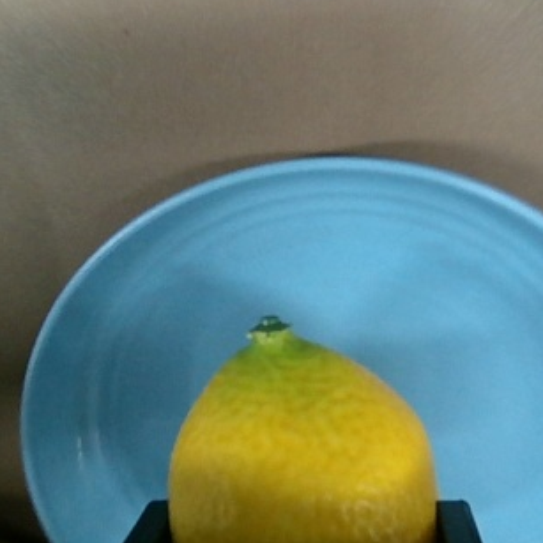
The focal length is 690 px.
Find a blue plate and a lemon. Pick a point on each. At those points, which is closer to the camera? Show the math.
Blue plate: pixel (529, 361), depth ≈ 20.6 cm
Lemon: pixel (301, 467), depth ≈ 12.7 cm
Compare the depths: 12.7 < 20.6
Closer: lemon
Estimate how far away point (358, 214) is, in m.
0.193
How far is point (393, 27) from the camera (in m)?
0.185
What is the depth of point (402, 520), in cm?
13.0
